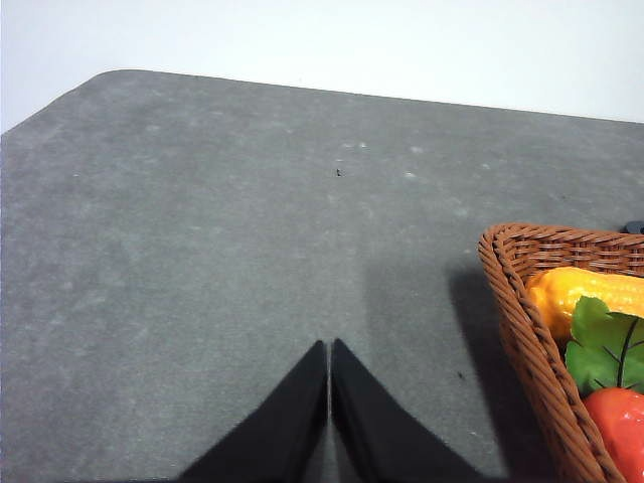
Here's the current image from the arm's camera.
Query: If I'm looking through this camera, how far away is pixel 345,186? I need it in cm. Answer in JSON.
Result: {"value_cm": 46.0}
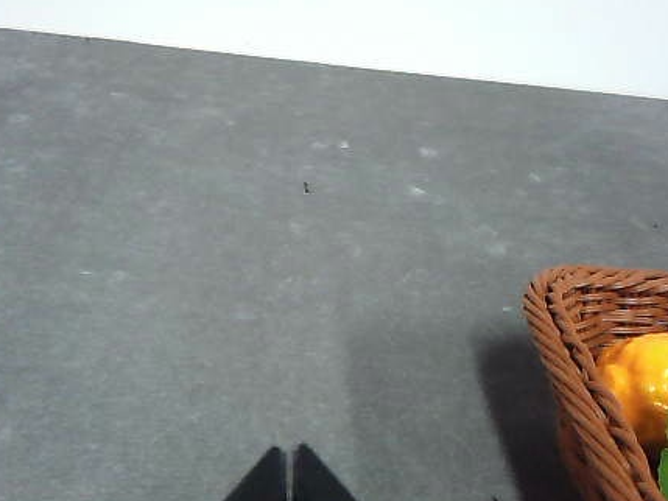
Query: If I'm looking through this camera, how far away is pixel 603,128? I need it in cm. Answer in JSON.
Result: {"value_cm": 67.0}
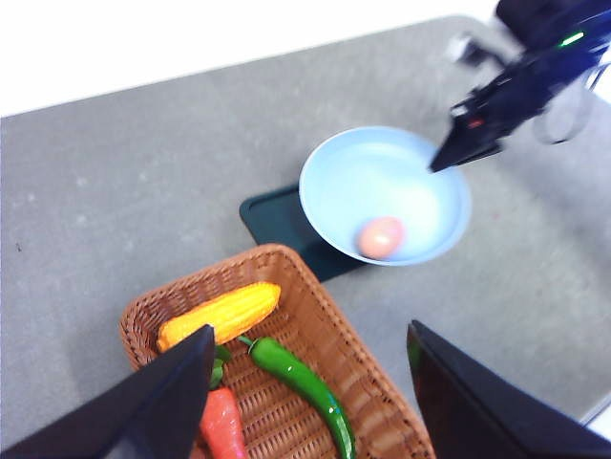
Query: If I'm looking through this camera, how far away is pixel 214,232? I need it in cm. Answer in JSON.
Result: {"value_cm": 58.6}
